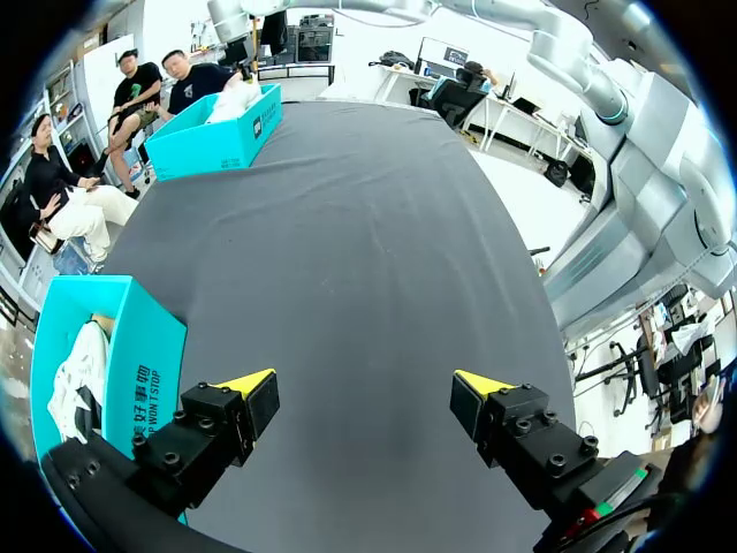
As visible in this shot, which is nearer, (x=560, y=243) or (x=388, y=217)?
(x=388, y=217)

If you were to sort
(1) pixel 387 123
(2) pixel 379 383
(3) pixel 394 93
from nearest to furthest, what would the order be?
(2) pixel 379 383 < (1) pixel 387 123 < (3) pixel 394 93

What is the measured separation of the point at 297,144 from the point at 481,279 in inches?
22.39

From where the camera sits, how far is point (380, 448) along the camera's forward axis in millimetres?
246

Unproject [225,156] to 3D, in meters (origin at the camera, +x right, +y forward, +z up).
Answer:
(-0.330, 0.442, 0.295)

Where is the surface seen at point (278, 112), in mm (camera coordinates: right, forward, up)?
(-289, 614, 555)

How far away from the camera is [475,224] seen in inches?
18.93

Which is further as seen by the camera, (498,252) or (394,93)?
(394,93)

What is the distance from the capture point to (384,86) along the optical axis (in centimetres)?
228.7

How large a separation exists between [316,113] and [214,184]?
0.504 m

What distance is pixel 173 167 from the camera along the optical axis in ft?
1.398

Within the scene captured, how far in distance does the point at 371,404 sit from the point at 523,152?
437.7 cm

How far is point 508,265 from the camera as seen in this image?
1.418 ft

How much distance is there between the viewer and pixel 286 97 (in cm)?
244.3

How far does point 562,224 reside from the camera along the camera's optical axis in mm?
1980

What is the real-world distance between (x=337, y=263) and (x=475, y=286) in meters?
0.235

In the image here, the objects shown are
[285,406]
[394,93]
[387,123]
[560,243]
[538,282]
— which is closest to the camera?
[285,406]

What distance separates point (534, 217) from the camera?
1.888m

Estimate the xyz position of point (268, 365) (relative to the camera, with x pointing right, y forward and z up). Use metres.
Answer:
(-0.126, 0.282, -0.107)

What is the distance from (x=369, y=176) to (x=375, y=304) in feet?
1.041

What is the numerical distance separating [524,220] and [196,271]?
7.616 ft

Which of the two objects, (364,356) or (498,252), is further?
(498,252)

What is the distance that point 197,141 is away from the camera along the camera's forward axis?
388 mm
